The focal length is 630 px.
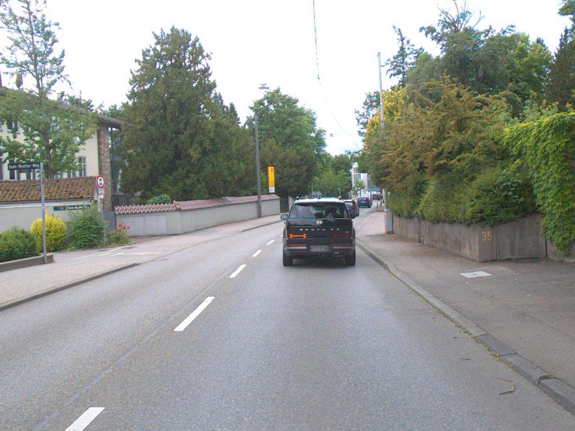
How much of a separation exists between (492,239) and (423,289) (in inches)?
144

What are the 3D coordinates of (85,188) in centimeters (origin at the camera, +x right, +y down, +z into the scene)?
(-980, -127, 3123)

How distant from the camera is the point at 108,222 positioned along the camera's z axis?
29265 millimetres

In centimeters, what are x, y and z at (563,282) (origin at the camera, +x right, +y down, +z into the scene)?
(459, 107, 1025)

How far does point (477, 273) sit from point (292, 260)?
198 inches

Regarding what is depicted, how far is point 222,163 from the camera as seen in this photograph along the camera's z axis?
152 feet

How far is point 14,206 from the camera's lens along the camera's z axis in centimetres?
2860

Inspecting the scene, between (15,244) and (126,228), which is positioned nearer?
(15,244)

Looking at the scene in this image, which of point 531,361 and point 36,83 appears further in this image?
point 36,83

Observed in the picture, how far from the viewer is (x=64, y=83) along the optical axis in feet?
121

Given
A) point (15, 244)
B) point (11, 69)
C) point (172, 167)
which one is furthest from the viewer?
point (172, 167)

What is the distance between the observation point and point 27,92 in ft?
123

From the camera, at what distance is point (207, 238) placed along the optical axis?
32713mm

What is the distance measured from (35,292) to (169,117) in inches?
1310

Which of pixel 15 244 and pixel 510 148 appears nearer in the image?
pixel 510 148

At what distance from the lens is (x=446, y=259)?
15.2 meters

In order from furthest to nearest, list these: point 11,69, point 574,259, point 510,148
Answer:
point 11,69
point 510,148
point 574,259

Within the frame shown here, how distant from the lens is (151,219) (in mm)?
36562

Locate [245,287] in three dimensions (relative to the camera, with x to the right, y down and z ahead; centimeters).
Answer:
(-80, 129, 1207)

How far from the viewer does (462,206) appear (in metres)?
15.2

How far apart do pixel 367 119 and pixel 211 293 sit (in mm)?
60876

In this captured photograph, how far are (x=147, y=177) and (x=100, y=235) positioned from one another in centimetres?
1672

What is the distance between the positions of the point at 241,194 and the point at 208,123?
14894 mm
